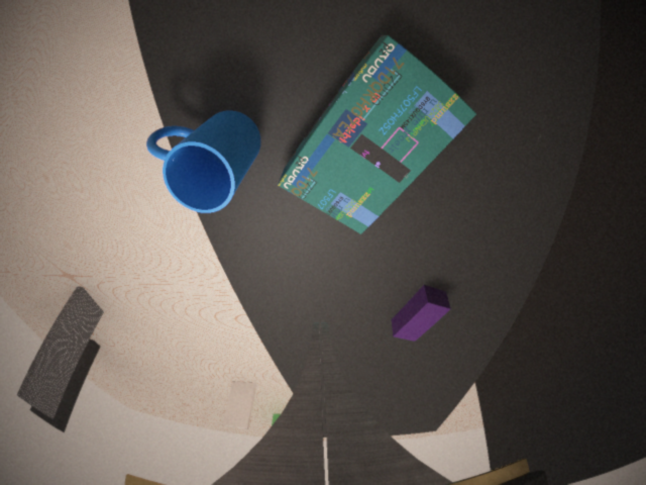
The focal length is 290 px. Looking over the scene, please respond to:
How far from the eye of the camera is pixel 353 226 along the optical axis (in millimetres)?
304

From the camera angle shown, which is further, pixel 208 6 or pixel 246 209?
pixel 246 209

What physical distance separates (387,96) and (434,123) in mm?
48

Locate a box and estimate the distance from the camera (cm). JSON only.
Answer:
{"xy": [374, 136], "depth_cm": 24.0}

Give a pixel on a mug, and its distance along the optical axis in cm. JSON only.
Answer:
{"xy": [201, 167], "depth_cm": 27.6}

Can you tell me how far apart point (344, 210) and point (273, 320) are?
0.934 feet

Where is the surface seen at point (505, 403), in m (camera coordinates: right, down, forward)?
(0.686, 0.607, 0.836)

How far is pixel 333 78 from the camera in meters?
0.24

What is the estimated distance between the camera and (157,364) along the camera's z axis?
223.1cm

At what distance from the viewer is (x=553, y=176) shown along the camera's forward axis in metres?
0.28

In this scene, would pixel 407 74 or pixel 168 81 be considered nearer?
pixel 407 74

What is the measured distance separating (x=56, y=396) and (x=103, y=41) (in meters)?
1.99

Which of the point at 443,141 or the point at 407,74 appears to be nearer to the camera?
the point at 407,74

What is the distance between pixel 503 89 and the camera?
0.23m

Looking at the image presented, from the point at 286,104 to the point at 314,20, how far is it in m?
0.09

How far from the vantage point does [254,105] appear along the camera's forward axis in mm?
263

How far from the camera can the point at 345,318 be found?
1.563 feet

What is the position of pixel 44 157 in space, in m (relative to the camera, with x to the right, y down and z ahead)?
(-1.363, -0.418, 0.928)

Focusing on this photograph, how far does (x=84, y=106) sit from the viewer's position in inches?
31.35

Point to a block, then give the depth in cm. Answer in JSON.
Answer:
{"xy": [420, 313], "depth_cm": 40.3}
